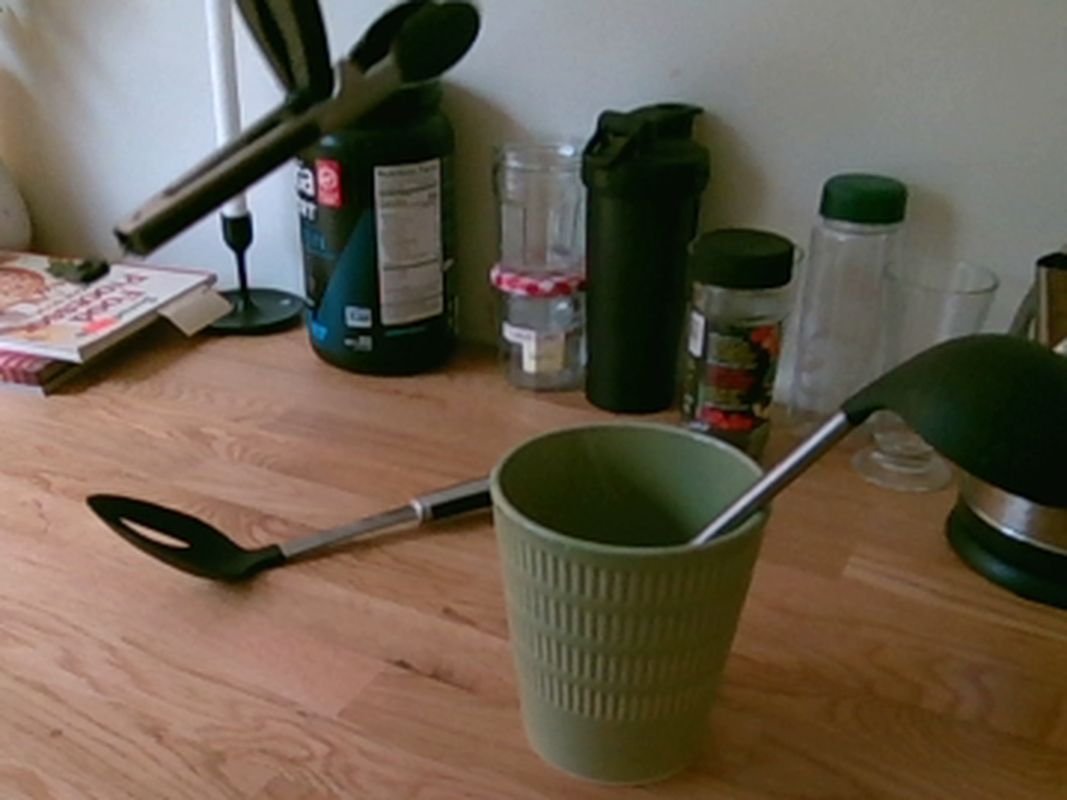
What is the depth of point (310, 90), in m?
0.68
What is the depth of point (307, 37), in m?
0.66
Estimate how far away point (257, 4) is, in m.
0.65
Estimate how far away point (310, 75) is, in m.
0.68
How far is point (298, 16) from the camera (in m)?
0.65
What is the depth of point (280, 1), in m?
0.64
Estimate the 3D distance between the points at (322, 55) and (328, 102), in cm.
2.9
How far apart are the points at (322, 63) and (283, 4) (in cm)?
4.7
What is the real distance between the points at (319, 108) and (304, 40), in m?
0.04
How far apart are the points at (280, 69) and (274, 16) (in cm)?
3.6
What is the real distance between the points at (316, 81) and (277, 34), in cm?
3.4
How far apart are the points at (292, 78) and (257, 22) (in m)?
0.04
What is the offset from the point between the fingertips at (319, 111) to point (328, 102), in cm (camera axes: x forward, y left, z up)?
-0.7, -0.6, 0.3
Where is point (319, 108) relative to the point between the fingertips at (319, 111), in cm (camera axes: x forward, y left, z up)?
-1.1, -0.2, -0.2
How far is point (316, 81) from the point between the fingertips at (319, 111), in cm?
2.4
